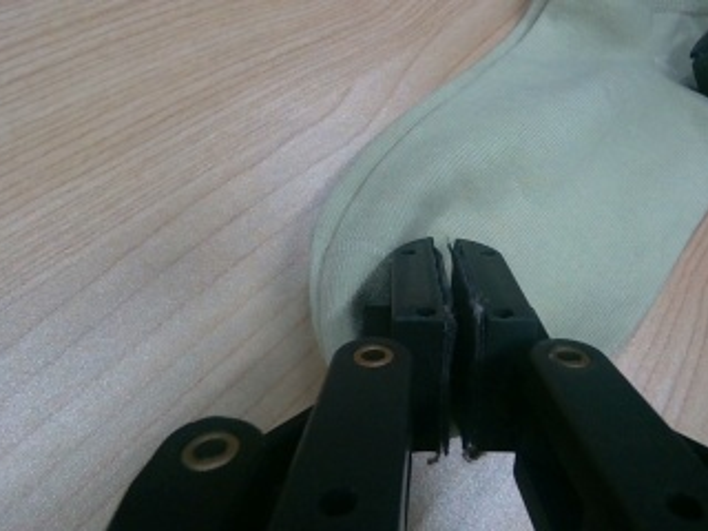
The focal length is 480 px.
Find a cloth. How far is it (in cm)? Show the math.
Position in the image: (563, 160)
Endpoints: (449, 87), (644, 310)
Size in pixels = sqrt((644 - 449)**2 + (310 - 87)**2) = 296 px
Real size ~ 8.1 cm
Distance = focal length * real size / size in pixels = 480 * 8.1 / 296 = 13.1 cm
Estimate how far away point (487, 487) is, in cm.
10.3
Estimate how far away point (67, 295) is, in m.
0.099
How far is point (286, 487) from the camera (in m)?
0.049
